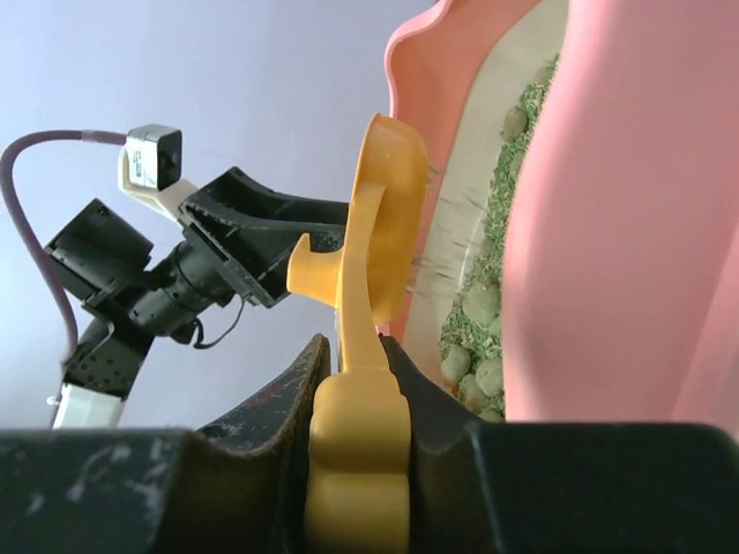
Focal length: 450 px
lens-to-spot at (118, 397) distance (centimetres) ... 42.2
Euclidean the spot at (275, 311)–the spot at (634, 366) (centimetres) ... 71.2
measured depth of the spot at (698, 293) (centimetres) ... 13.9
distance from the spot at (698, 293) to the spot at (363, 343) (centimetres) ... 10.8
